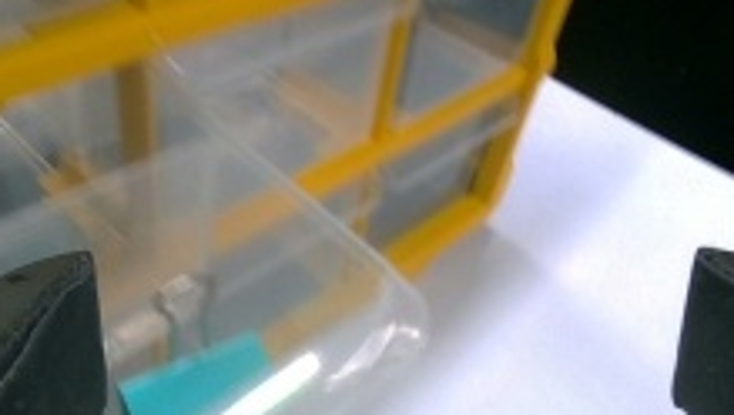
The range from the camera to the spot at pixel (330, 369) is 0.145 meters.
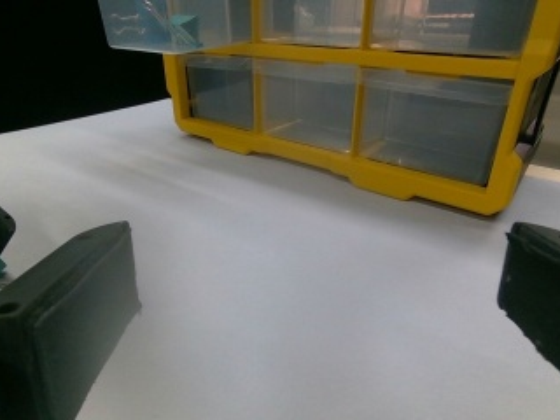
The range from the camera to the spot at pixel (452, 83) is 0.277 meters.
